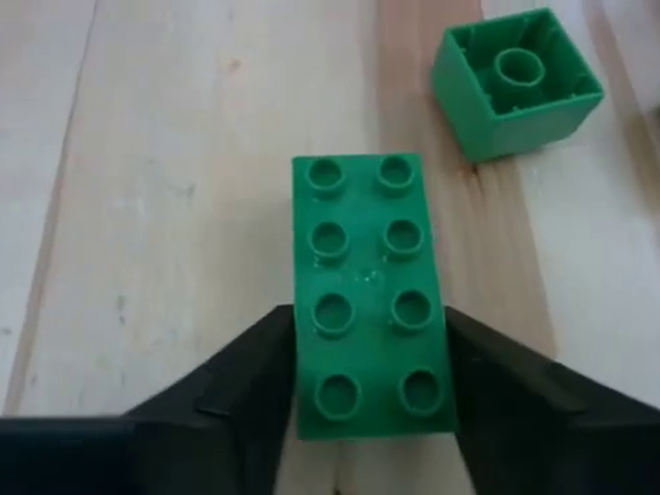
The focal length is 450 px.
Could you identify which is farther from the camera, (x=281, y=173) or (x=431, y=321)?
(x=281, y=173)

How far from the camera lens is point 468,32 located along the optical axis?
0.390ft

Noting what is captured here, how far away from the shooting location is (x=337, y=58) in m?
0.144

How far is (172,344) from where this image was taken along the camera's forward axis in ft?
0.356

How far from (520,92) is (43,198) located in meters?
0.132

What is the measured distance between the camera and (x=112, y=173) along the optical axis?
0.413 feet

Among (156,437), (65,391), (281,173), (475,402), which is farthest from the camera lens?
(281,173)

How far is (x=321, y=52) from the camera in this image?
14.4 centimetres

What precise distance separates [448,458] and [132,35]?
156 mm

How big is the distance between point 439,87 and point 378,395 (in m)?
0.090

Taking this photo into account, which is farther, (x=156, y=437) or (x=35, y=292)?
(x=35, y=292)

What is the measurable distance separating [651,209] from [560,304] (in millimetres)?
42

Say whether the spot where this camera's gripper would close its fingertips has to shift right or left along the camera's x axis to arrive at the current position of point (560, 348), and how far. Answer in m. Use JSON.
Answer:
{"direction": "right", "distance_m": 0.048}

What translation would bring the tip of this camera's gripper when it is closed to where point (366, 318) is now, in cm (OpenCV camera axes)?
(-0.2, -0.5, -1.7)

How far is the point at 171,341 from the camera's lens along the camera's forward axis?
0.357ft

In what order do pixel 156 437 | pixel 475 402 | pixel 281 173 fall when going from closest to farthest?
pixel 156 437
pixel 475 402
pixel 281 173

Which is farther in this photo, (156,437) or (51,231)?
(51,231)

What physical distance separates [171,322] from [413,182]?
0.068 m

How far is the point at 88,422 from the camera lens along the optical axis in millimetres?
35

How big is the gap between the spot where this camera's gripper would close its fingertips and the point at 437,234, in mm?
33

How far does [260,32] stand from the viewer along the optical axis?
14.7 centimetres

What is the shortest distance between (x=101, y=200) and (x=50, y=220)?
0.56 inches

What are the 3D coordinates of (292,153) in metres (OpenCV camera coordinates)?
(-0.011, -0.027, 0.130)

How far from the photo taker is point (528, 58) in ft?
0.385

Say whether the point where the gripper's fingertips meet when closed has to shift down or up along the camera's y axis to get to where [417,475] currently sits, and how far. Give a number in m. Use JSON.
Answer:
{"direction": "down", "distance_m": 0.031}

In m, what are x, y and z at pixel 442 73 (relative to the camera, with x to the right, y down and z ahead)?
(0.032, -0.049, 0.126)

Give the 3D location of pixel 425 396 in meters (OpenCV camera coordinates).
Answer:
(0.019, 0.029, 0.088)
